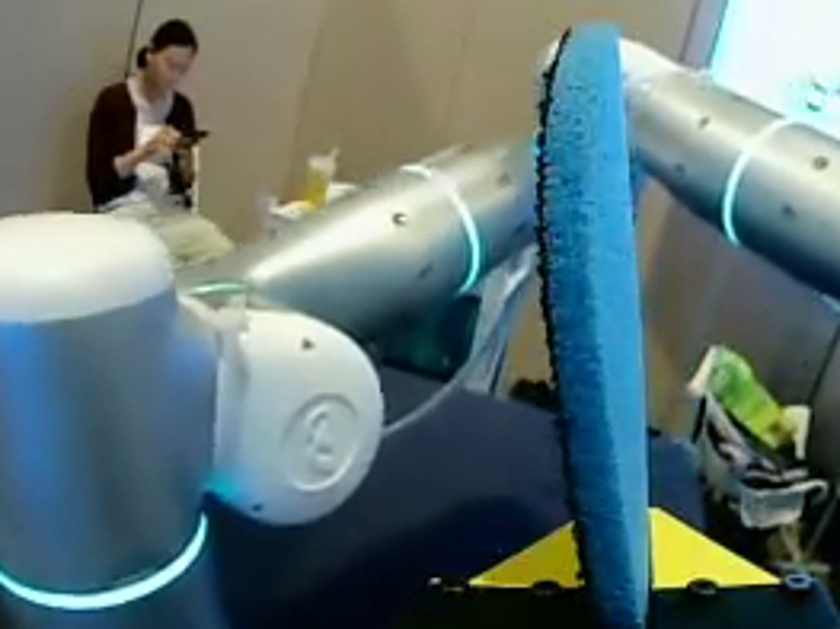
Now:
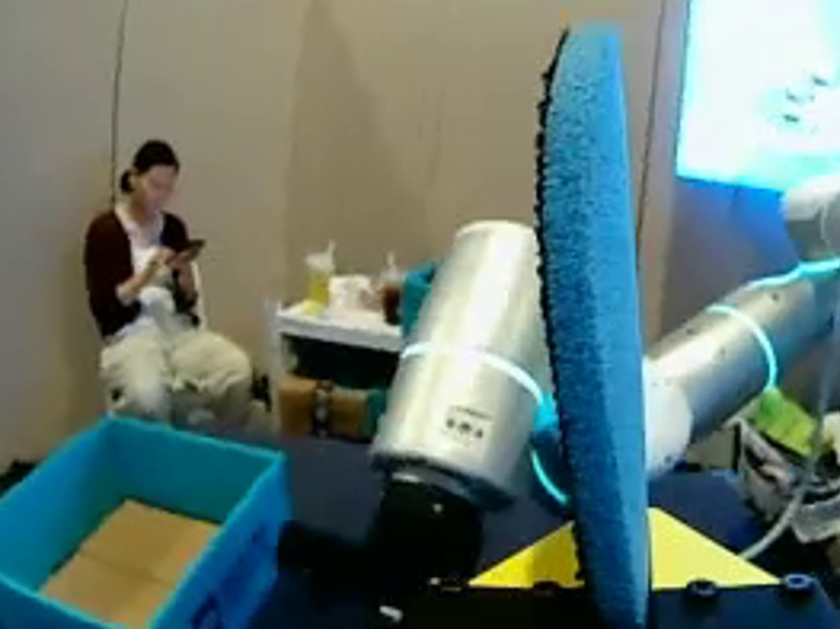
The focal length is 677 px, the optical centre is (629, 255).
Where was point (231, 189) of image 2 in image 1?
[244, 81]
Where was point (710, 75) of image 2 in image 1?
[740, 49]
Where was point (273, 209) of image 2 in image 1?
[282, 108]
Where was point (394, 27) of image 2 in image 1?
out of view
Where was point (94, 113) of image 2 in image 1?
out of view
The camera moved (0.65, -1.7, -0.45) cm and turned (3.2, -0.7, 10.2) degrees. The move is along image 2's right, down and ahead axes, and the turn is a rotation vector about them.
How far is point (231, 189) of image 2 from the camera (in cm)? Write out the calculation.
Match in image 1: (244, 81)
Lens distortion: too large to triangulate
Depth by eye ≈ 235.5 cm
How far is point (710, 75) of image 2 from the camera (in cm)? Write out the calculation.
Match in image 1: (740, 49)
Lens distortion: too large to triangulate
Depth by eye ≈ 204.4 cm
